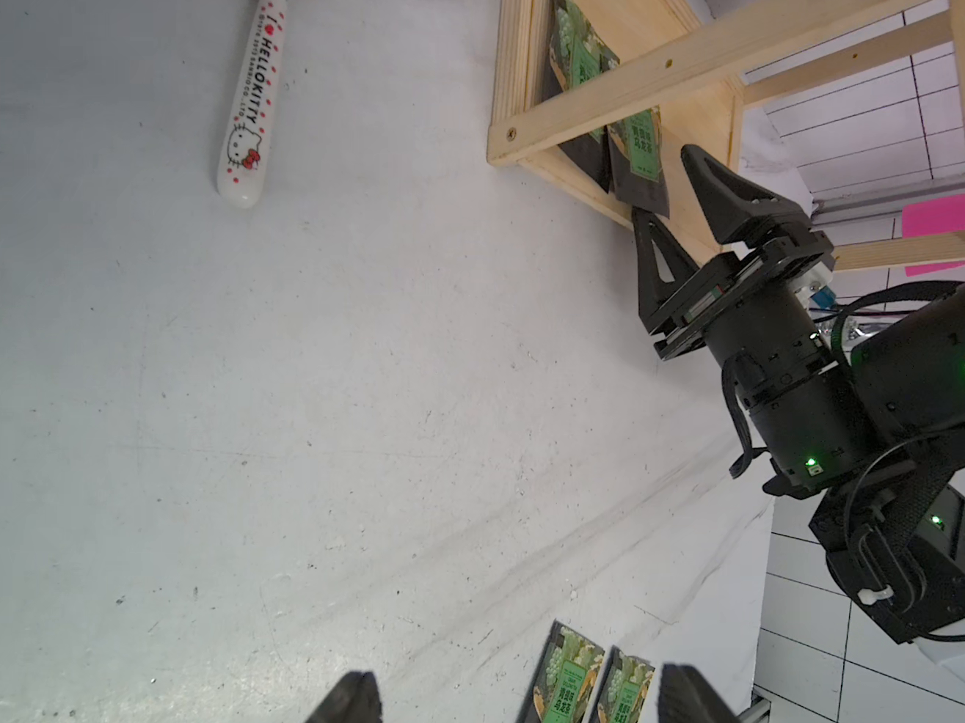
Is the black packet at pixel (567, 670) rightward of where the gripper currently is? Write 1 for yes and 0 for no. 1
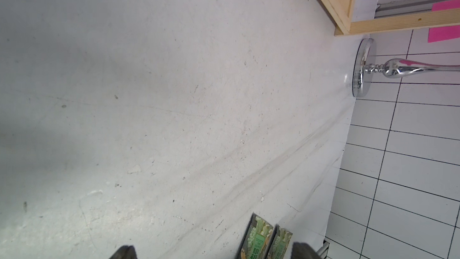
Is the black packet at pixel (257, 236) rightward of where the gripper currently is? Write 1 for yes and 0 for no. 1
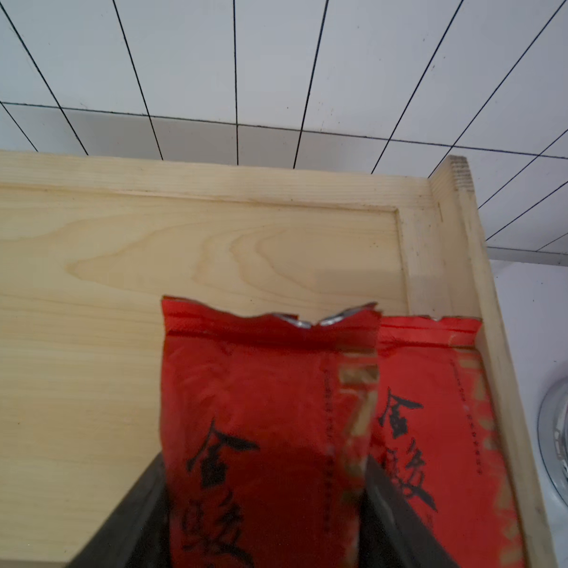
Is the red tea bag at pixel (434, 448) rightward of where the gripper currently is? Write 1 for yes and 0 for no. 1
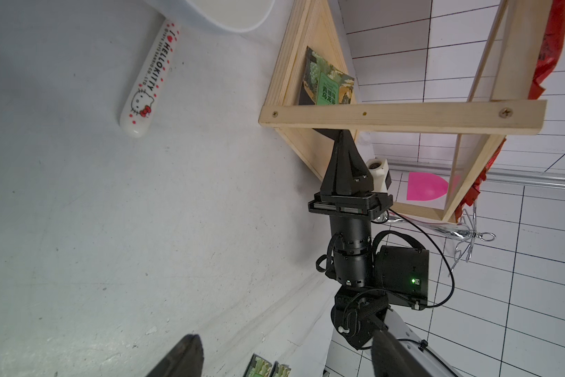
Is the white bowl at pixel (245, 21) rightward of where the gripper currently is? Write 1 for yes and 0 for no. 0
